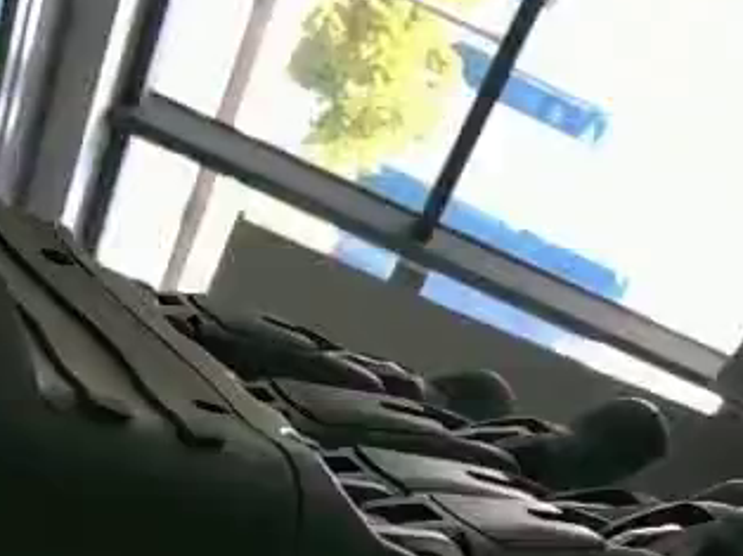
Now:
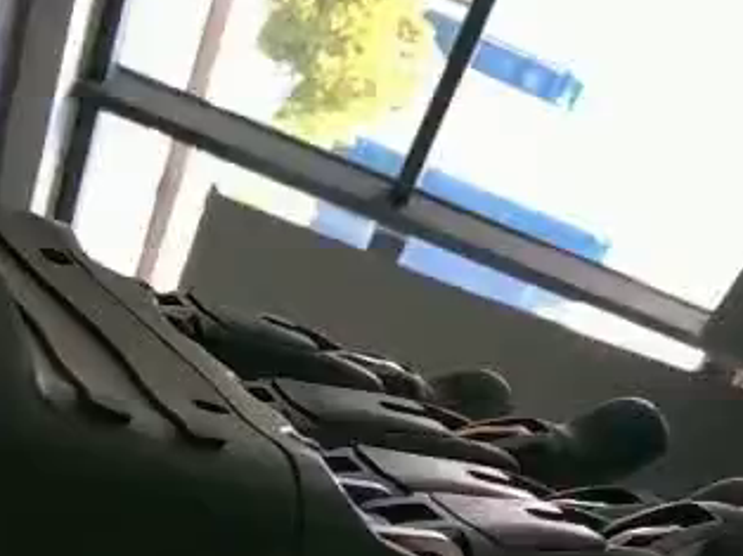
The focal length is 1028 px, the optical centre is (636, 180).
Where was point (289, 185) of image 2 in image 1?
[313, 215]
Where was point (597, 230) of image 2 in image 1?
[616, 268]
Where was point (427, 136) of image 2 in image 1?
[453, 170]
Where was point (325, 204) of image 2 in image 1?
[347, 234]
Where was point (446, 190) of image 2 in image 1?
[468, 224]
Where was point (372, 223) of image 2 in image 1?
[394, 254]
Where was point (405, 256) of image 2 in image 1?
[426, 289]
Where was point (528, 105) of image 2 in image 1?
[553, 139]
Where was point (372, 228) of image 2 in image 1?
[394, 259]
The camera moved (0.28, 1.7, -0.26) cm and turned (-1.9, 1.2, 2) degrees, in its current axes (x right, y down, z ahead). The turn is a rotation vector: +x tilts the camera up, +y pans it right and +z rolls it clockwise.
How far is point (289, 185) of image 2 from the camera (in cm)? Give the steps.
Match in image 1: (313, 215)
Lens distortion: small
Corrected for the turn = (313, 215) rotated by (1.9, -1.2, -2) degrees = (290, 193)
Shift in y = 193 − 185 = 8 px, too small to triangulate
Depth by eye ≈ 333.1 cm
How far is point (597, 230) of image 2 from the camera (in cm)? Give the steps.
Match in image 1: (616, 268)
Lens distortion: small
Corrected for the turn = (616, 268) rotated by (1.9, -1.2, -2) degrees = (597, 235)
Shift in y = 235 − 230 = 5 px, too small to triangulate
Depth by eye ≈ 351.0 cm
